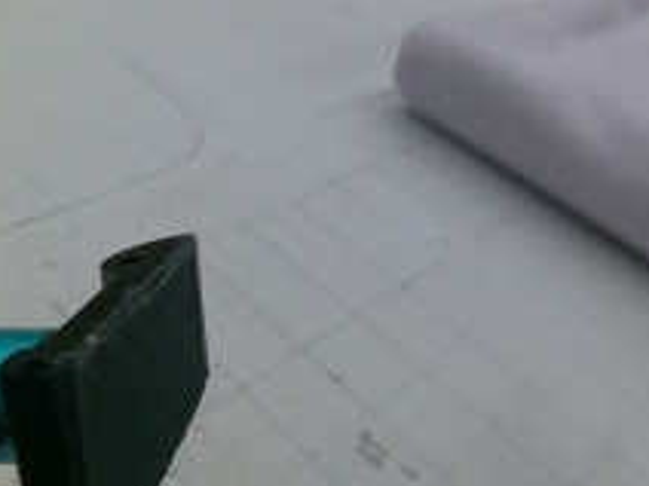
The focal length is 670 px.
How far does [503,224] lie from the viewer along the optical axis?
22.8cm

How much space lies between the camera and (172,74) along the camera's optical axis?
0.27 meters

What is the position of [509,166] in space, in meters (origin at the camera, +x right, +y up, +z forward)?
(0.070, 0.029, 0.245)

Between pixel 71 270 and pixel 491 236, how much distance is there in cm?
12.9

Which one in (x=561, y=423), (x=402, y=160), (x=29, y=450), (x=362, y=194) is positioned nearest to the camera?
(x=29, y=450)

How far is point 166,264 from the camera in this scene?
87 millimetres

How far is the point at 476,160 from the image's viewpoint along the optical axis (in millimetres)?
258

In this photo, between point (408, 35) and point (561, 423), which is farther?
point (408, 35)

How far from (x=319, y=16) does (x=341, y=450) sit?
0.25 m

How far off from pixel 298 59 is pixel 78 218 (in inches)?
5.50

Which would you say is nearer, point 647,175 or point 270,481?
point 270,481

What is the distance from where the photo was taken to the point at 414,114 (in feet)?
0.91

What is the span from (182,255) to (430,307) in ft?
0.37

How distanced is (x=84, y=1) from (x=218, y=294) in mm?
189

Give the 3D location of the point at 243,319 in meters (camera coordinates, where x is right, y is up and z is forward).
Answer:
(-0.021, -0.020, 0.176)

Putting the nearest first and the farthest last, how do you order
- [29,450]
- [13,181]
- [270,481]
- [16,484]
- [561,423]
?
[29,450]
[16,484]
[270,481]
[561,423]
[13,181]

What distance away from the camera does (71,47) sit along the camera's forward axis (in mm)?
271

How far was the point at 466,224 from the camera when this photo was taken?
0.23m

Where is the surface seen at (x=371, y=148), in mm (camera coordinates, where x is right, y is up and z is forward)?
(19, 36, 251)

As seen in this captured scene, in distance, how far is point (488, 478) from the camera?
5.91 inches

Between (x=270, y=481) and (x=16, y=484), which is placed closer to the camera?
(x=16, y=484)

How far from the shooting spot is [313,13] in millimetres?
340

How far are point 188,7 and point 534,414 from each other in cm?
24.7
